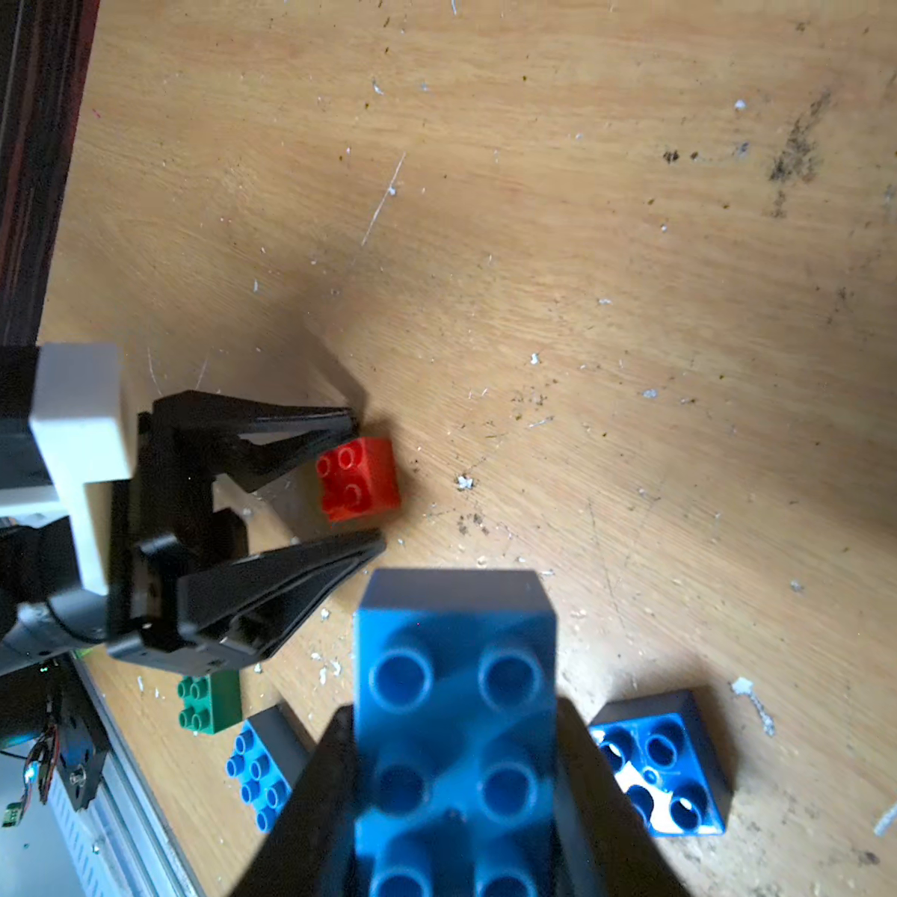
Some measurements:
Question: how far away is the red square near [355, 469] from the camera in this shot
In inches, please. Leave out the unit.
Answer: 8.9

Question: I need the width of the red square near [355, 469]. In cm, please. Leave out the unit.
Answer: 3.5

